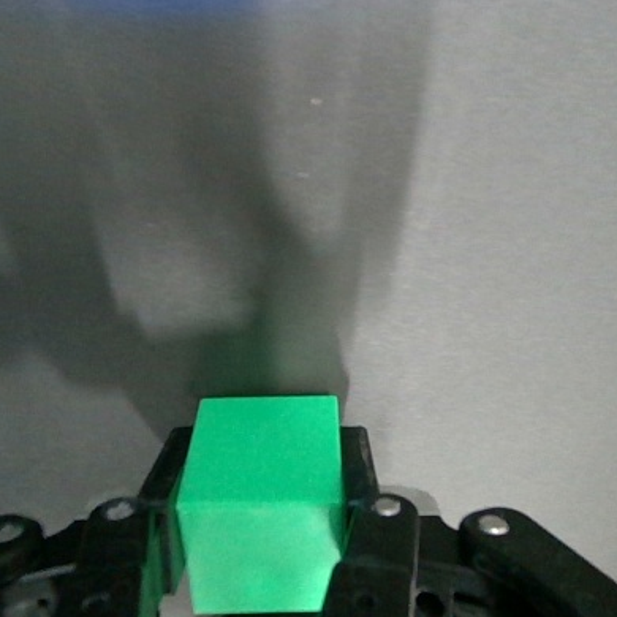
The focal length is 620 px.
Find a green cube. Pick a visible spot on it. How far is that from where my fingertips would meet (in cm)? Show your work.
Where the fingertips would meet: pixel (270, 488), depth ≈ 16.4 cm
Green cube: pixel (260, 499), depth ≈ 12.6 cm
Ahead = object depth - fingertip depth = 12.6 - 16.4 = -3.8 cm
Right of the fingertips ≈ 0.0 cm
Down from the fingertips ≈ -1.2 cm
Straight-line distance = sqrt(ahead^2 + right^2 + down^2) = sqrt((-3.8)^2 + 0.0^2 + (-1.2)^2) = 4.0 cm
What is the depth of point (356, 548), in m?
0.100
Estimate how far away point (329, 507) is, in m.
0.125
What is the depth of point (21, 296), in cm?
13.9
